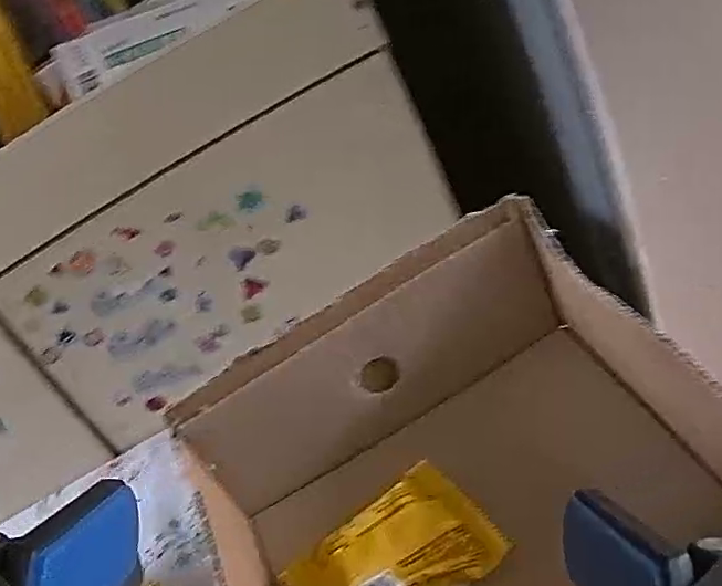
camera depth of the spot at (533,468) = 35.3 centimeters
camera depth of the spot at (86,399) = 48.3 centimeters
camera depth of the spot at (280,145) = 44.8 centimeters
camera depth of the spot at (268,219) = 46.7 centimeters
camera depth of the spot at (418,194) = 49.1 centimeters
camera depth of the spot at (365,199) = 48.1 centimeters
